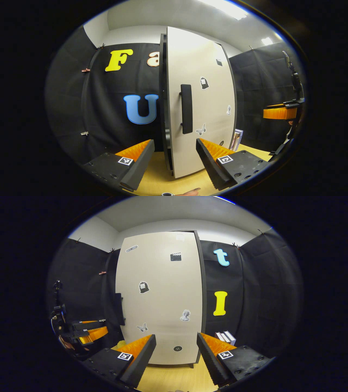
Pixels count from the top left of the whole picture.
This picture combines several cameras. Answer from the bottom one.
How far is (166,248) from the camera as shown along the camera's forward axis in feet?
1.057

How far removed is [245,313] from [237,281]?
17.96 inches

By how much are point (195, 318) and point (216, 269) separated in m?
0.831

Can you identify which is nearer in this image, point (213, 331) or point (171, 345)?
point (171, 345)

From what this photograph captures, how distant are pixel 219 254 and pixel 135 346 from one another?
1.216 metres

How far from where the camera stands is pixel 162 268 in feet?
1.068

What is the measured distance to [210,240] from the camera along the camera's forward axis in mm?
925

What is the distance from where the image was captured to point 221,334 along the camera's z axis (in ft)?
1.716

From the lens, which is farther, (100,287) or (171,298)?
(100,287)

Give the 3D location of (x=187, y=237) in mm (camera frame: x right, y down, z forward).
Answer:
(62, -310, 322)

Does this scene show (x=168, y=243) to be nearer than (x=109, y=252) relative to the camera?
Yes

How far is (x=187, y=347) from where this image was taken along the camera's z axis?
33.6 centimetres

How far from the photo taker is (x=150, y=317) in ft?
1.094

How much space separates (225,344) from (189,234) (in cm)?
48.1

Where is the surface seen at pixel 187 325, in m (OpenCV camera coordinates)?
(0.051, 0.136, 0.332)

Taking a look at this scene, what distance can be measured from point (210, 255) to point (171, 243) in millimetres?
793

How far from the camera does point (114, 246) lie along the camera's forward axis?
106.6 cm

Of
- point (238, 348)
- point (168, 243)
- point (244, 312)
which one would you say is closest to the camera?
point (238, 348)

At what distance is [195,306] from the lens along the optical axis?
1.081 ft

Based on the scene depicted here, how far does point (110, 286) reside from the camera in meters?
0.931

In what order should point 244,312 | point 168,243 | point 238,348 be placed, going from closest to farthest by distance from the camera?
point 238,348, point 168,243, point 244,312

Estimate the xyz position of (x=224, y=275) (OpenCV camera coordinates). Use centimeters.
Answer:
(59.0, -28.3, 88.5)

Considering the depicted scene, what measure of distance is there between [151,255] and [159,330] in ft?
1.181
